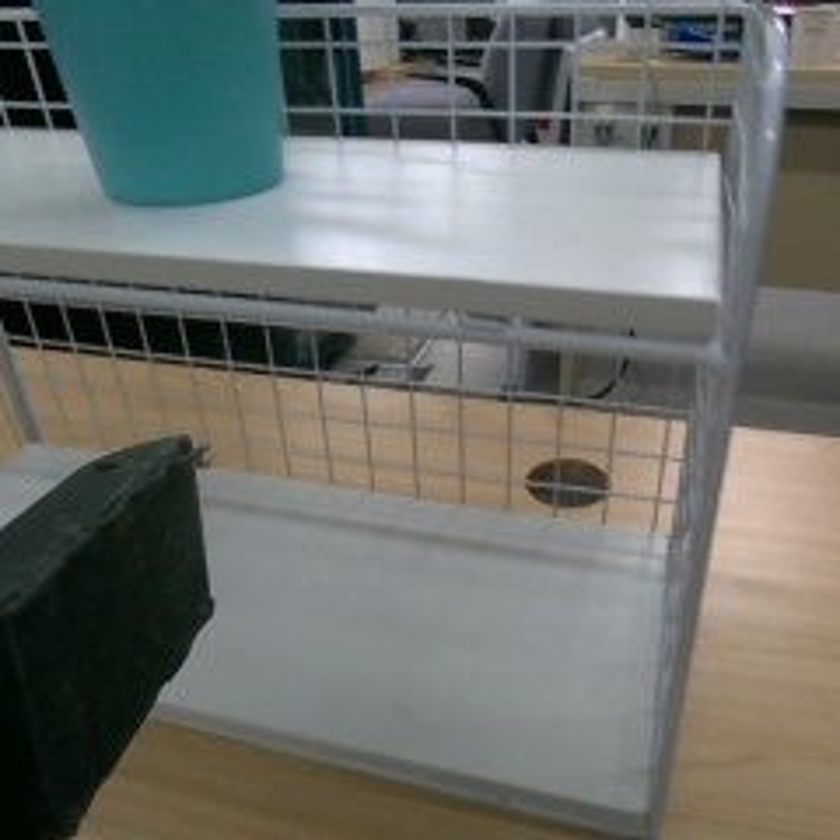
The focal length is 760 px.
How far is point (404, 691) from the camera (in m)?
0.306
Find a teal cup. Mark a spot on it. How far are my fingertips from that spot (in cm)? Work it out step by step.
Where the fingertips would meet: at (541, 463), depth ≈ 11.2 cm
Teal cup: at (166, 61), depth ≈ 21.1 cm
Ahead = object depth - fingertip depth = 21.1 - 11.2 = 9.9 cm
Right of the fingertips ≈ -9.7 cm
Down from the fingertips ≈ -10.6 cm
Straight-line distance = sqrt(ahead^2 + right^2 + down^2) = sqrt(9.9^2 + (-9.7)^2 + (-10.6)^2) = 17.4 cm
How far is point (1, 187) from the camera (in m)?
0.264
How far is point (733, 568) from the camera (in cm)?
38.4
